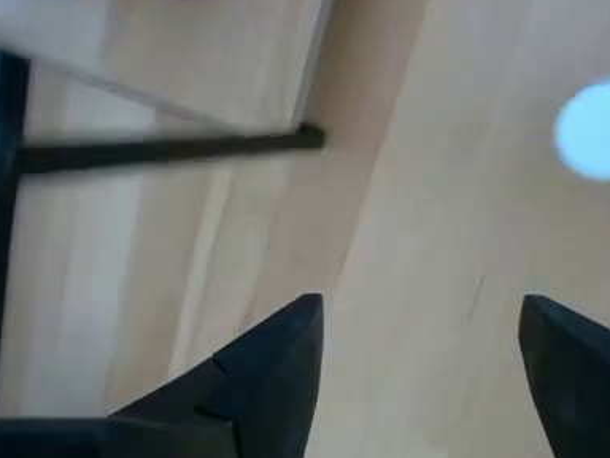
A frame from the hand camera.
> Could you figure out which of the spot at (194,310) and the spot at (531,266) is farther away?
The spot at (194,310).
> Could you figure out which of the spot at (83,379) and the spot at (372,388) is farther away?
The spot at (83,379).
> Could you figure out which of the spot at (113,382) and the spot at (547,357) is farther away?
The spot at (113,382).
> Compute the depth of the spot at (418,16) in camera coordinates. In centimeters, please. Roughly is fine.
About 25 centimeters.
